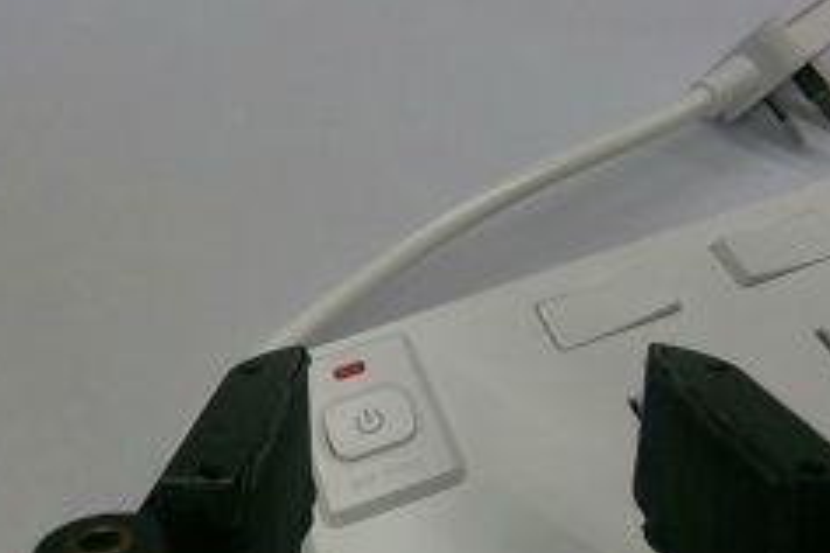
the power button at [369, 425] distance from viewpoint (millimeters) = 153
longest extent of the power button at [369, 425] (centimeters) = 1.8
